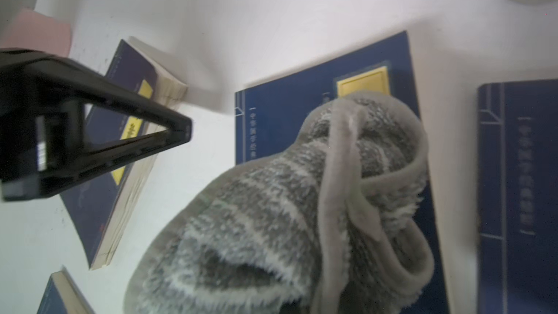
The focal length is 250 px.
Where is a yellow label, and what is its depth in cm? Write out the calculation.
Position in the image: (372, 79)
Endpoints: (337, 82), (388, 80)
Size in the image = sqrt((388 - 337)**2 + (82 - 80)**2) = 51 px
Physical size ~ 3.2 cm
Distance from the camera = focal length * physical size / size in the image = 250 * 3.2 / 51 = 15.7 cm
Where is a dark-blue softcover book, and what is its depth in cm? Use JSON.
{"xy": [275, 105], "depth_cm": 18.0}
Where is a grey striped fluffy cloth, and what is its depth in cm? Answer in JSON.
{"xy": [299, 224], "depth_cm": 7.5}
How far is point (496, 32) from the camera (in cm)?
13.0
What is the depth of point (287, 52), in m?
0.185
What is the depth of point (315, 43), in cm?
17.6
